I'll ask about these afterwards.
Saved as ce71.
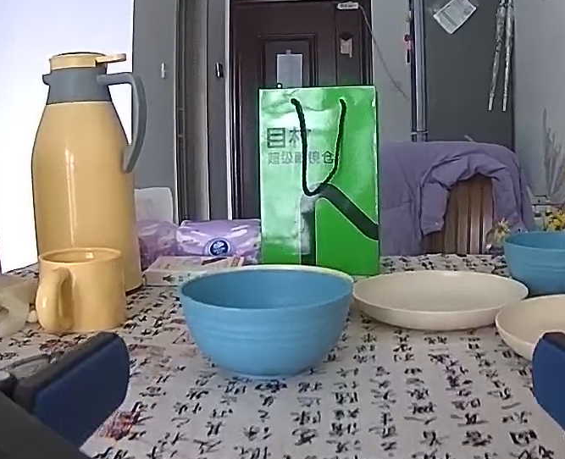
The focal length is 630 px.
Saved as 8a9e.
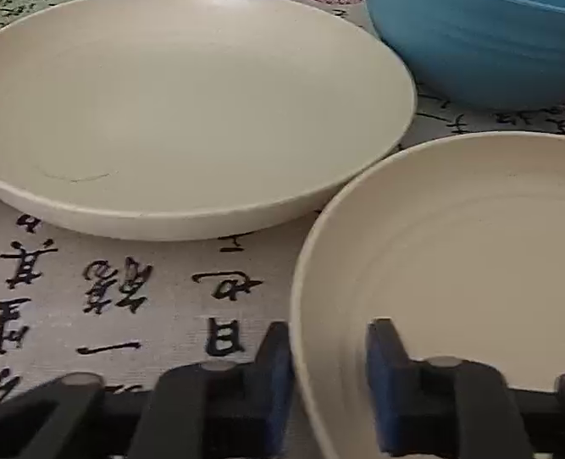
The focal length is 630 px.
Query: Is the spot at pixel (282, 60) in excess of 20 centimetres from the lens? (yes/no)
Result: yes
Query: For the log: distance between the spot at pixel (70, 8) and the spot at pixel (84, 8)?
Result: 0.8 centimetres
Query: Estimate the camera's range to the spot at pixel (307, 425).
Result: 16.4 centimetres
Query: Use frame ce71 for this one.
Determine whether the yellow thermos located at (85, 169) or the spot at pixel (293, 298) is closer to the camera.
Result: the spot at pixel (293, 298)
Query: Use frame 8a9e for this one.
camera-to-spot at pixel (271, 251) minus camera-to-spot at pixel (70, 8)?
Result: -9.0 centimetres
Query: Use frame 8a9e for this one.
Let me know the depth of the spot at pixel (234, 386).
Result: 10.1 centimetres
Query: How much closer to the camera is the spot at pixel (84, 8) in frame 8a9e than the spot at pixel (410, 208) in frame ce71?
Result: 128.1 centimetres
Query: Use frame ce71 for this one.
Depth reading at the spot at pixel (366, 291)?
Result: 75.8 centimetres
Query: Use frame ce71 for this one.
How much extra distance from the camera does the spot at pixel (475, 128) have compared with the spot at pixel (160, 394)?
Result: 298.4 centimetres
